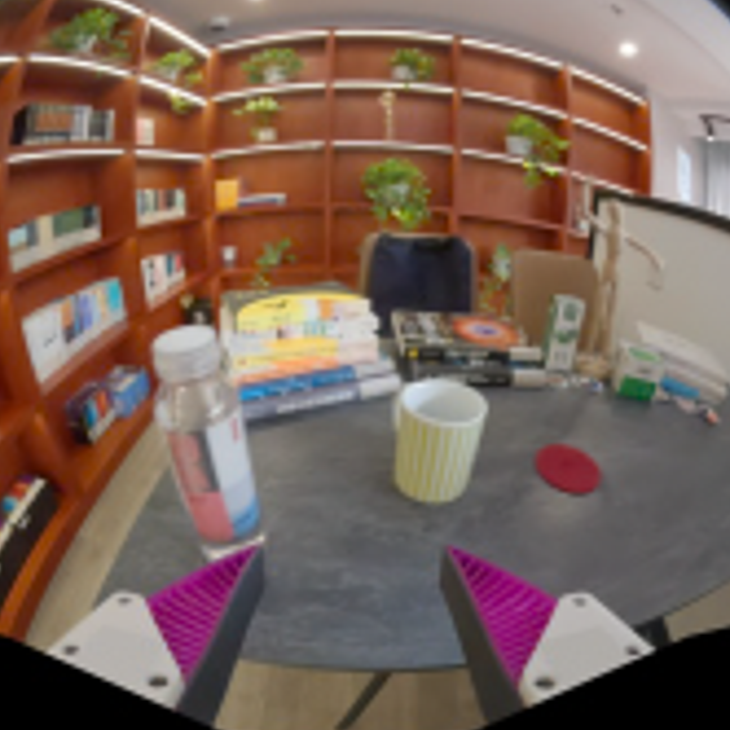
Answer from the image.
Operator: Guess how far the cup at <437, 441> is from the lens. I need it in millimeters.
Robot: 319 millimeters.
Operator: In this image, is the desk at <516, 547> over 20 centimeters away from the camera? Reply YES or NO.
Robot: YES.
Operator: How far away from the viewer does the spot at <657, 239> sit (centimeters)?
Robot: 92 centimeters.
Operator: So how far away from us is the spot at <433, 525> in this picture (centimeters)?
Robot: 32 centimeters.
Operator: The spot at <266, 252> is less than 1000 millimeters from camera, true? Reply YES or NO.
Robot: NO.
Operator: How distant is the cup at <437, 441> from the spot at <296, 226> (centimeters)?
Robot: 252 centimeters.
